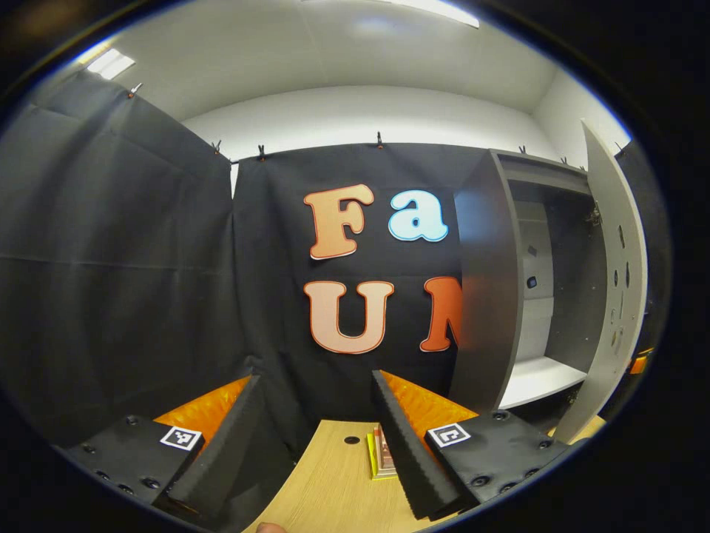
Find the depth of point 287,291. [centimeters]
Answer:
93.6 cm
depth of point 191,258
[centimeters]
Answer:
63.8 cm
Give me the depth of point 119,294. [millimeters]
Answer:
345 mm
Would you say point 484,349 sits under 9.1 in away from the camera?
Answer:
no
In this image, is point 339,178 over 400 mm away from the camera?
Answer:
yes
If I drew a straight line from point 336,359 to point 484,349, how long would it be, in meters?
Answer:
0.580 m
